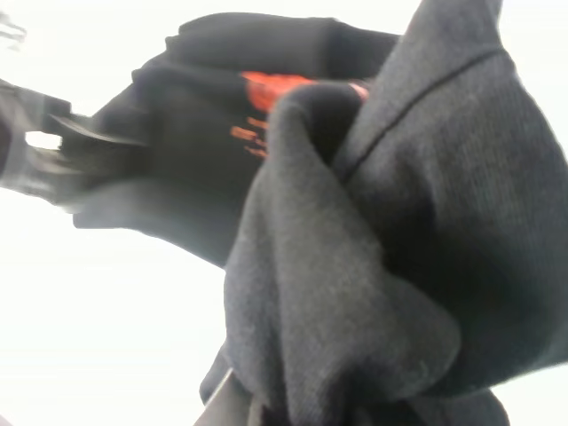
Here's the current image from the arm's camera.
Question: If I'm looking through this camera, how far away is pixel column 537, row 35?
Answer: about 24.5 centimetres

